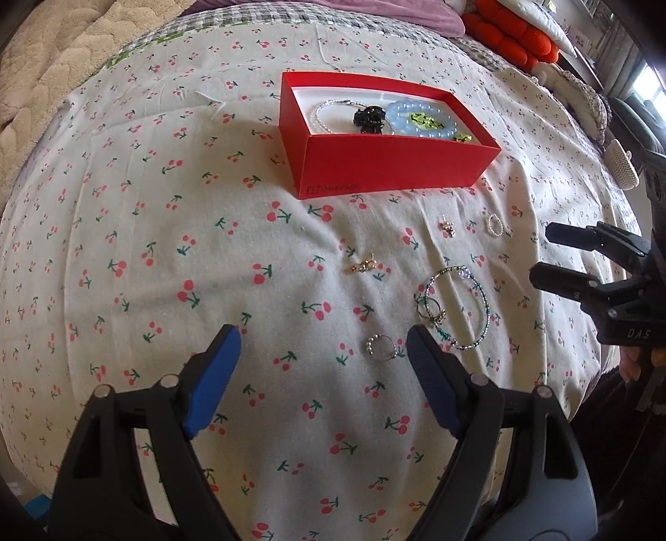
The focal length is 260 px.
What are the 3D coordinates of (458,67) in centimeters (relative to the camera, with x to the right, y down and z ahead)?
(26.1, -37.4, 33.2)

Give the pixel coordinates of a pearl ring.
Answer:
(494, 225)

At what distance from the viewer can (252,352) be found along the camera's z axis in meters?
0.13

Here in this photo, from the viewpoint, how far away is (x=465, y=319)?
0.16 metres

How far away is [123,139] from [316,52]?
27.7 centimetres

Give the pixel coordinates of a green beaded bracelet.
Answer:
(479, 291)

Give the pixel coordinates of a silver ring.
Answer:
(381, 348)

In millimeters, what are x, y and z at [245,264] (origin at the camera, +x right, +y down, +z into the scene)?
(-45, 1, 148)

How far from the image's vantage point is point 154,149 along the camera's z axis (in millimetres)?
172

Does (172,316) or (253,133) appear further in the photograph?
(253,133)

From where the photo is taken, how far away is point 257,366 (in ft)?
0.41

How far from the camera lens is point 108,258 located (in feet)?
0.45

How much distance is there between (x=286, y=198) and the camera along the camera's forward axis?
6.54 inches

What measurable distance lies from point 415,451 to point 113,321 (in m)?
0.21

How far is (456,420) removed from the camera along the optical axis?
0.06m

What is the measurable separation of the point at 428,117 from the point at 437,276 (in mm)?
145

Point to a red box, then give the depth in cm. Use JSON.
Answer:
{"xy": [391, 167], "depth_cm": 16.7}

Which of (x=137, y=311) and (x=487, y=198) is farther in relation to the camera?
(x=487, y=198)

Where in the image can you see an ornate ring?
(433, 312)

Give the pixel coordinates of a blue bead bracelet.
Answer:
(402,115)

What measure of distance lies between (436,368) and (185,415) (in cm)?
8.5

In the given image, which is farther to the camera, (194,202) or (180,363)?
(194,202)

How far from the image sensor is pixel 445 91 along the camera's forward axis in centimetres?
20.0
